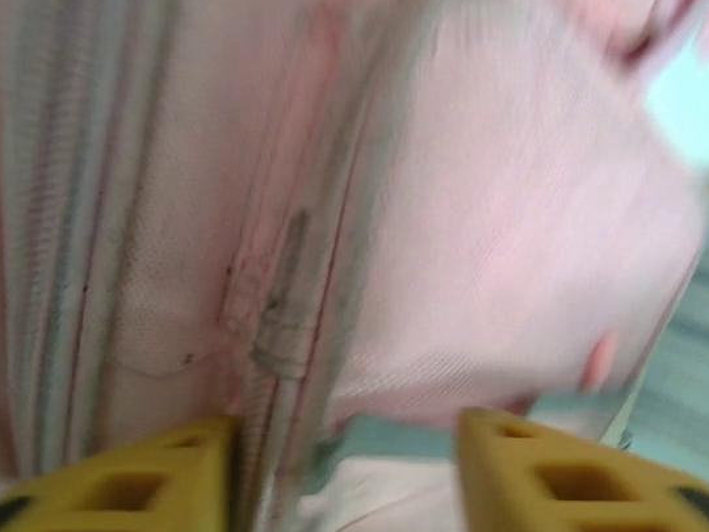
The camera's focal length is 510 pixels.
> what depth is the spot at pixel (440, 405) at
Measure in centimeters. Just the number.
13.9
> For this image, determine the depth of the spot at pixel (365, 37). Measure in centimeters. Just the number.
8.8
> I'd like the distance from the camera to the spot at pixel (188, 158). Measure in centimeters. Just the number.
8.4
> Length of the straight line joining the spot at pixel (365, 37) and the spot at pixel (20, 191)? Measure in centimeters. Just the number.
6.1
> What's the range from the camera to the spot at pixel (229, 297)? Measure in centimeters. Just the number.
9.4
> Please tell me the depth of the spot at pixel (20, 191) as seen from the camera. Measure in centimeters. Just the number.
7.4
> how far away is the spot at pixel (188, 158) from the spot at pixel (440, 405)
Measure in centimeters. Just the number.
9.3
